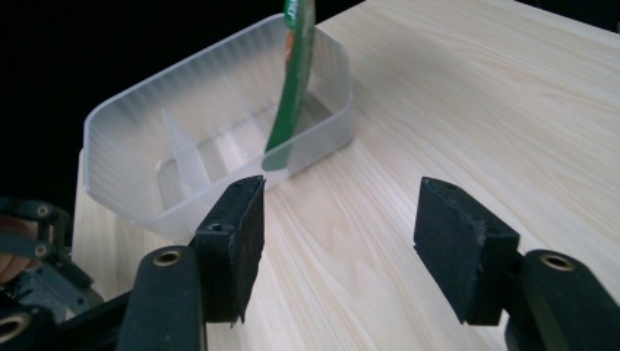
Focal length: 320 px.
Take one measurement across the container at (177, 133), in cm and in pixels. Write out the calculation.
True span: about 23.9 cm
Opposite edges: (95, 201), (344, 51)
Span in pixels = sqrt((344 - 95)^2 + (201 - 51)^2) = 291 px
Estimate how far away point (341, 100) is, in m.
0.32
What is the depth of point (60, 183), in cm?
100.0
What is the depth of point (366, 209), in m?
0.28
